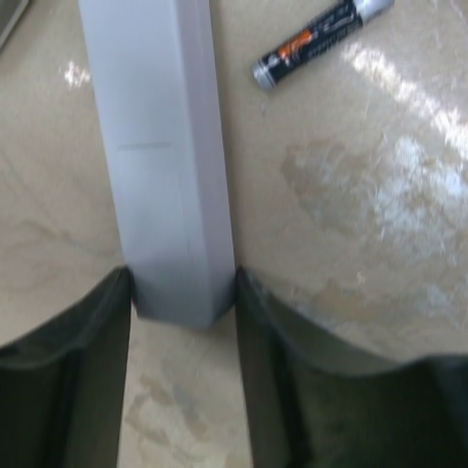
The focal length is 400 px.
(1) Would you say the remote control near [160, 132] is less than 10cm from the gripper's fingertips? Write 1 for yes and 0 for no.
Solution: 1
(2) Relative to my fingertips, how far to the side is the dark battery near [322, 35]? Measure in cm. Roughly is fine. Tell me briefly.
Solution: It's 4cm to the right.
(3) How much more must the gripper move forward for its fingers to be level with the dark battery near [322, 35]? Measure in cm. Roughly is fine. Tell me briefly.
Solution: That'd be 3cm.
